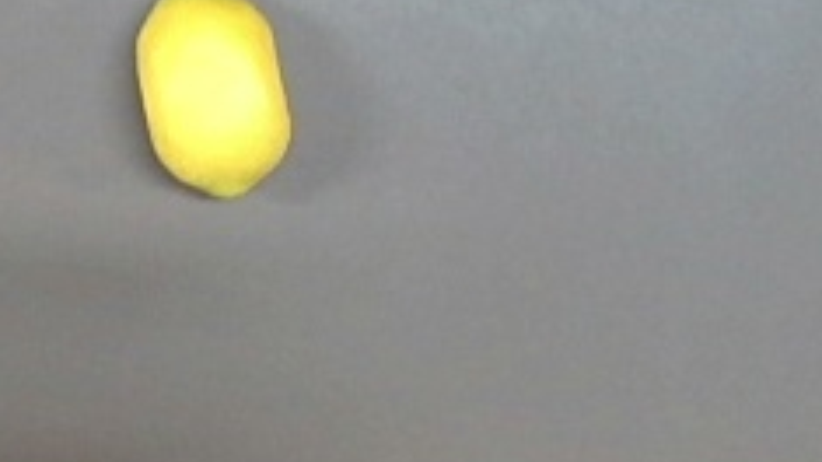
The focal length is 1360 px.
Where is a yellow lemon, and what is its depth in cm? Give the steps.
Position in the image: (211, 75)
Edge pixels: (145, 96), (279, 69)
Span in the image = √((279 - 145)² + (96 - 69)²) = 137 px
Actual span ≈ 5.4 cm
Distance from the camera = focal length × actual span / span in the image = 1360 × 5.4 / 137 = 53.6 cm
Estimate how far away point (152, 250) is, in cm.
60.1
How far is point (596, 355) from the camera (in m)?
0.60
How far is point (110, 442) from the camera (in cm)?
62.1
